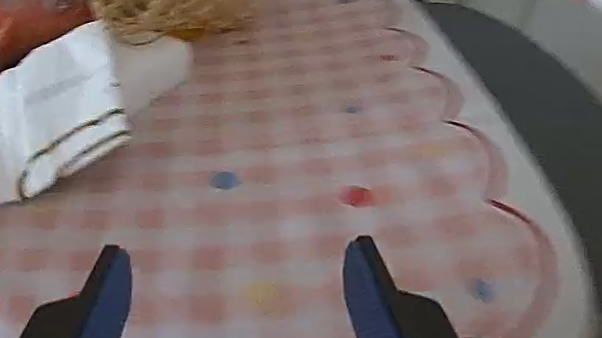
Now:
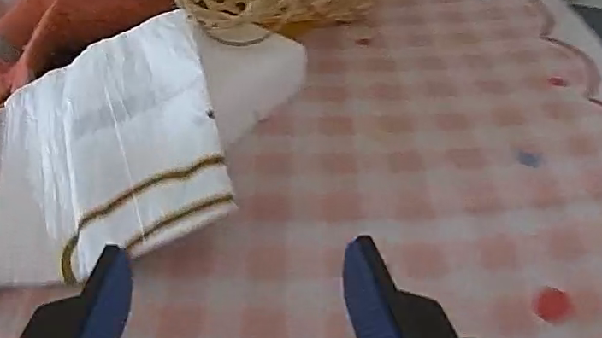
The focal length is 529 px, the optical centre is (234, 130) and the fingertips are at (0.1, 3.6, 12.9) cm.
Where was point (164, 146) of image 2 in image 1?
[84, 107]
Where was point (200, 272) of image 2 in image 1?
[110, 190]
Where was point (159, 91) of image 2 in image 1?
[81, 74]
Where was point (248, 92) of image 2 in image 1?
[145, 77]
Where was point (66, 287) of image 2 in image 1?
[22, 205]
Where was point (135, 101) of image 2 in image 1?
[65, 82]
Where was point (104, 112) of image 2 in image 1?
[45, 90]
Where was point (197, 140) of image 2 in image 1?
[105, 101]
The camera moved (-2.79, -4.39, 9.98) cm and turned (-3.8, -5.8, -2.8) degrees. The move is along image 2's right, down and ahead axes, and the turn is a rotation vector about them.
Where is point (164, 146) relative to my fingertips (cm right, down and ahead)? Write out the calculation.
Same point in image 1: (84, 107)
Lens distortion: small
Corrected for the turn = (84, 107) rotated by (3.8, 5.8, 2.8) degrees = (142, 67)
Parallax in y = 67 - 146 = -79 px
Pixels from centre = 67 - 130 = -63 px
Depth = (focal length × move down - pixels from centre × move ahead) / parallax = (529 × (-4.39) - (-63) × 9.98) / (-79) = (-2322.31 - (-628.74)) / (-79) = -1693.57 / (-79) = 21.4 cm
Right of the camera = (x - centre x) × depth / focal length = (164 - 234) × 21.4 / 529 = -2.8 cm
Down from the camera = (y - centre y) × depth / focal length = (146 - 130) × 21.4 / 529 = 0.6 cm
From the fingertips = (right, down, depth) - fingertips = (-2.8, 0.6, 21.4) - (0.1, 3.6, 12.9) = (-2.9, -3.0, 8.5) cm
If I closed now, would that point be between the fingertips? no
